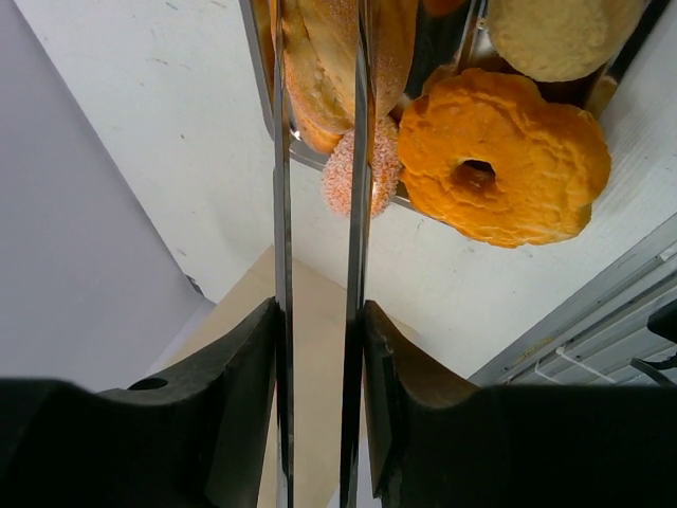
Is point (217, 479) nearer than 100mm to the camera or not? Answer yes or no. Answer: yes
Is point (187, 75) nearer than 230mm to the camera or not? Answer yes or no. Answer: no
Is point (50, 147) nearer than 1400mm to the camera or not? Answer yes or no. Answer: yes
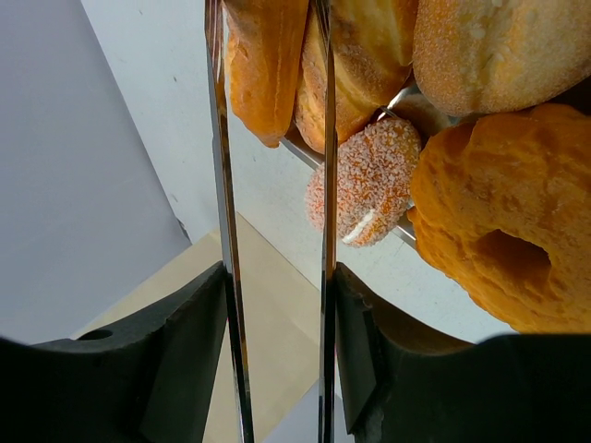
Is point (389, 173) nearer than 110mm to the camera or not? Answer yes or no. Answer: no
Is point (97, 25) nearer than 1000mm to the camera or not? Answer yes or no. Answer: yes
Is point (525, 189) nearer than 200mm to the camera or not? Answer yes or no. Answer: yes
